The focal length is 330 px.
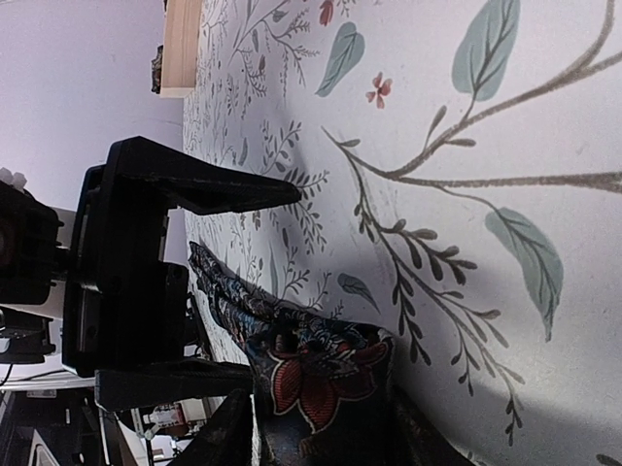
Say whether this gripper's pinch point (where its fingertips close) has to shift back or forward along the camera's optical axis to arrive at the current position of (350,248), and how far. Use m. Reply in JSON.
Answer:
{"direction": "forward", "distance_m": 0.018}

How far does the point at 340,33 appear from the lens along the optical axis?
0.102 meters

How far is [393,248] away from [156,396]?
105 millimetres

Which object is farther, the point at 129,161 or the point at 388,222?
the point at 129,161

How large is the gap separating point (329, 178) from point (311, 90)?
0.038 metres

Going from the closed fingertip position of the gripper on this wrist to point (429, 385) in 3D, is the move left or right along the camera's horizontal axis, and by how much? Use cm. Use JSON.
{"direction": "right", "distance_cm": 3.1}

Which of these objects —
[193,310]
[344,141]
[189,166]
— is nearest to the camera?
[344,141]

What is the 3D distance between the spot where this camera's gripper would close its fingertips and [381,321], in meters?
0.032

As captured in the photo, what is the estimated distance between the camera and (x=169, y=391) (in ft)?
0.363

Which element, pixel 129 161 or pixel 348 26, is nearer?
pixel 348 26

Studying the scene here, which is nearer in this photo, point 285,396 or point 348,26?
point 285,396

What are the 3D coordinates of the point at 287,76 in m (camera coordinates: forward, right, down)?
(0.146, -0.012, -0.074)

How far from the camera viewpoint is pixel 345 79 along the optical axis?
0.103 m

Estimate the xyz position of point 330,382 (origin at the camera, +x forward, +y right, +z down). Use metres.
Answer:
(0.074, 0.005, 0.036)

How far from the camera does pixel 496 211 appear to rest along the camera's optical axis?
0.060 m

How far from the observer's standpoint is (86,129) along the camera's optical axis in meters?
0.618

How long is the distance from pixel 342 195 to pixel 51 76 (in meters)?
0.823

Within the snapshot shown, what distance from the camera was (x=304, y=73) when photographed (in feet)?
0.423

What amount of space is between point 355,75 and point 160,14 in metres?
0.794

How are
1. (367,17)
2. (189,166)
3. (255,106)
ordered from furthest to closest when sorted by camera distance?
(255,106), (189,166), (367,17)

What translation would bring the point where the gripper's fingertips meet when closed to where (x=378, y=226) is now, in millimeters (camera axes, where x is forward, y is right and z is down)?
(3, 18, -54)

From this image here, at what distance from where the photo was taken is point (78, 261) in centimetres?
12.2

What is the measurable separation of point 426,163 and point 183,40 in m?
0.504

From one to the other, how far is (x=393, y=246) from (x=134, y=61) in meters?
0.797

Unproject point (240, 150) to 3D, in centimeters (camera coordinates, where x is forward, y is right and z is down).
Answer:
(22.9, -5.1, -5.7)

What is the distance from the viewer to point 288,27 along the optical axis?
0.459 ft

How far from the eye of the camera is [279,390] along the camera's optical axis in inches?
2.94
